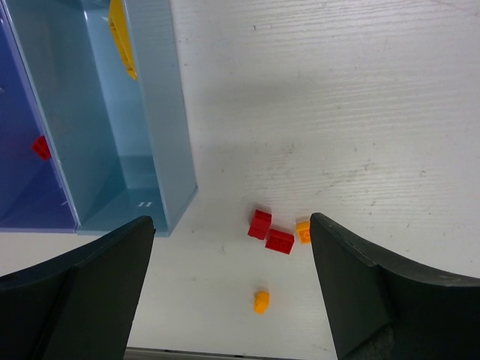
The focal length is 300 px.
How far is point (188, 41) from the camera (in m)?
0.226
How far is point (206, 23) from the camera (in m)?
0.220
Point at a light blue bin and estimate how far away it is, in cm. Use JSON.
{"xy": [117, 129], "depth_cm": 26.0}
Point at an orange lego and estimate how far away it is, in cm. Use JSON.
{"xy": [262, 296], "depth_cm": 30.8}
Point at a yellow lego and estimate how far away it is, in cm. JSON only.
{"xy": [304, 226], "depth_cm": 26.6}
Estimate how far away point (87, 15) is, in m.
0.226
